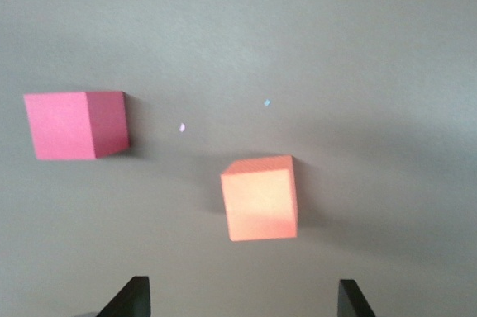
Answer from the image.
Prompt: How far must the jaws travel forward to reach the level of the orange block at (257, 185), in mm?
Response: 114 mm.

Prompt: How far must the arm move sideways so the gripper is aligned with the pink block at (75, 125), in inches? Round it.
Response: Left 6 in.

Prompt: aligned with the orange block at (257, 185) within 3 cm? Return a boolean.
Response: False

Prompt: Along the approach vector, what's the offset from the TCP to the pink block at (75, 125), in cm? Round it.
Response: 12 cm.

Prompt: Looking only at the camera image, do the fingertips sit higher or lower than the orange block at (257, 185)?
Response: Lower.

